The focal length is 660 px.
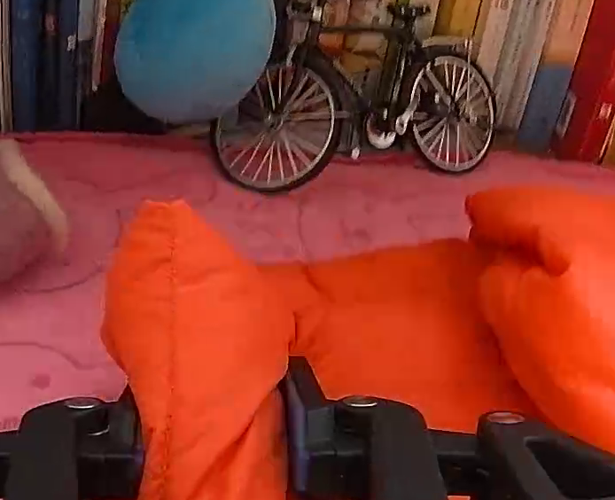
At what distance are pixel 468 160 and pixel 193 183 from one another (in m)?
0.152

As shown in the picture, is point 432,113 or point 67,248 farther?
point 432,113

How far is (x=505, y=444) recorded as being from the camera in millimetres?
91

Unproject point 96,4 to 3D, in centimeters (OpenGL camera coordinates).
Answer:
(-9.2, 10.9, -26.9)

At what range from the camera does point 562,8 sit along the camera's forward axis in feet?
1.134

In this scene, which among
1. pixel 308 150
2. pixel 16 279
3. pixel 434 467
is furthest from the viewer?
pixel 308 150

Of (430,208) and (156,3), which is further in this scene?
(430,208)

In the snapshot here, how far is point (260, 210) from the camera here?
0.947ft

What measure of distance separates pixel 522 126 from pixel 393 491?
343mm

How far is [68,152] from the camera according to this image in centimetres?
29.1

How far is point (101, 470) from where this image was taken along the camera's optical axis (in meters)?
0.096

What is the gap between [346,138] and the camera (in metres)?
0.330

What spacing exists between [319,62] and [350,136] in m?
0.045

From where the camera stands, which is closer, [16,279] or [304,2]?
[16,279]

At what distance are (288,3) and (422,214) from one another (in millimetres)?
119

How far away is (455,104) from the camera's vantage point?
0.345 m

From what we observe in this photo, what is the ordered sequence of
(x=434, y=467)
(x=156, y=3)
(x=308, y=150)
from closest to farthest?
(x=434, y=467), (x=156, y=3), (x=308, y=150)

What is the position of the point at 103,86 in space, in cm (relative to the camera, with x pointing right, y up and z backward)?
(-9.4, 7.6, -29.2)

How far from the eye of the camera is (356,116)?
1.073 feet

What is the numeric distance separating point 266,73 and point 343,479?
233 mm

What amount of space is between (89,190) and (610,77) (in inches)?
11.34

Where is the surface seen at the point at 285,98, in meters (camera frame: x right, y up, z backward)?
(-0.009, 0.070, -0.300)

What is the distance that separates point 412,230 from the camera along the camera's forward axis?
0.982ft
